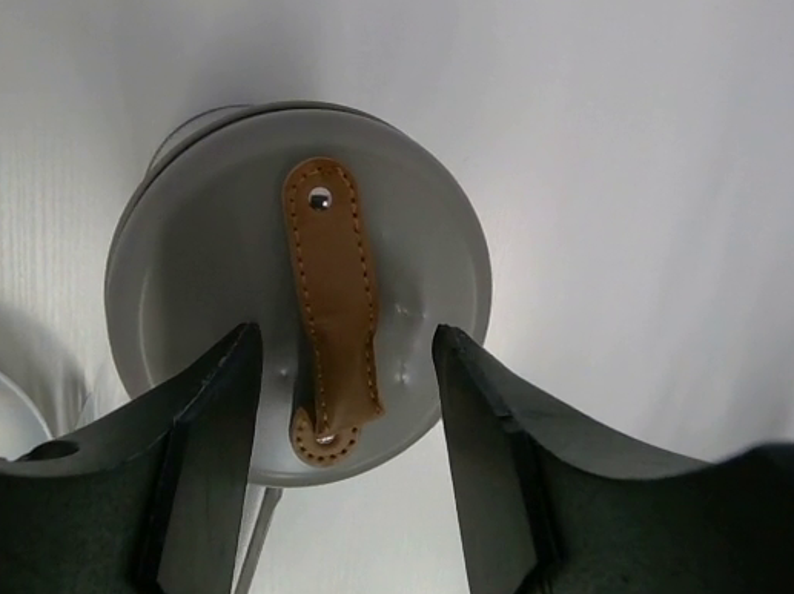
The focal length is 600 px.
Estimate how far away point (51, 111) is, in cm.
27.4
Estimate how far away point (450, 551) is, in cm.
43.4
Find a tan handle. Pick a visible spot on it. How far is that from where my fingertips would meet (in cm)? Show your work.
Where the fingertips would meet: pixel (352, 339), depth: about 14.9 cm
Tan handle: pixel (321, 206), depth: about 14.8 cm
Ahead = object depth - fingertip depth = 14.8 - 14.9 = -0.1 cm
Right of the fingertips: about -0.8 cm
Down from the fingertips: about -3.3 cm
Straight-line distance = sqrt(ahead^2 + right^2 + down^2) = sqrt((-0.1)^2 + (-0.8)^2 + (-3.3)^2) = 3.4 cm
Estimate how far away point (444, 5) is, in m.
0.31
